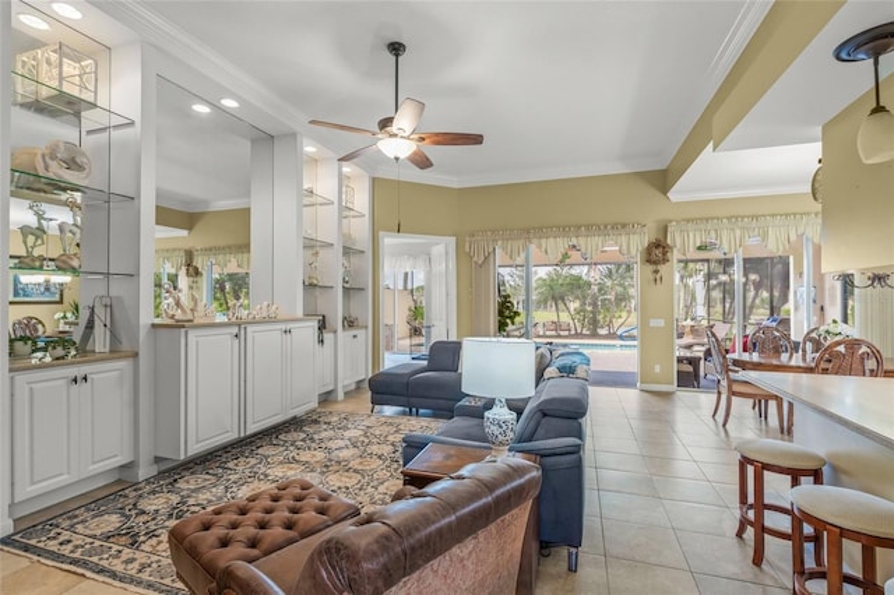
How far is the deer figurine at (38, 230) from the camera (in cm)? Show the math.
Edges: (41, 203), (27, 257)
True size ≈ 37.1 cm
Size in pixels = √((41 - 27)² + (257 - 203)²) = 56 px
Focal length ≈ 420 px
Depth = focal length · true size / size in pixels = 420 · 37.1 / 56 = 278.2 cm
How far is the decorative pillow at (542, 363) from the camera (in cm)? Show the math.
Edges: (540, 346), (539, 383)
True size ≈ 37.3 cm
Size in pixels = √((540 - 539)² + (383 - 346)²) = 37 px
Depth = focal length · true size / size in pixels = 420 · 37.3 / 37 = 423.4 cm
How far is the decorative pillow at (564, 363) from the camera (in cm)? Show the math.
Edges: (543, 372), (590, 374)
True size ≈ 35.8 cm
Size in pixels = √((590 - 543)² + (374 - 372)²) = 47 px
Depth = focal length · true size / size in pixels = 420 · 35.8 / 47 = 319.9 cm
